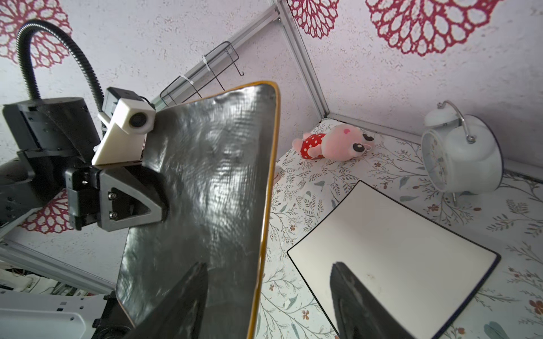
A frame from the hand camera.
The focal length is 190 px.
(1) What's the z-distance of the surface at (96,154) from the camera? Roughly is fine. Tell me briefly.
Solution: From the viewpoint of this photo, the surface at (96,154) is 216 mm away.
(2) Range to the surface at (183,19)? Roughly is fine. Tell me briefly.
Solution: The surface at (183,19) has a depth from the camera of 506 mm.
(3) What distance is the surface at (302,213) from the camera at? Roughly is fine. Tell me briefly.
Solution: The distance between the lens and the surface at (302,213) is 479 mm.
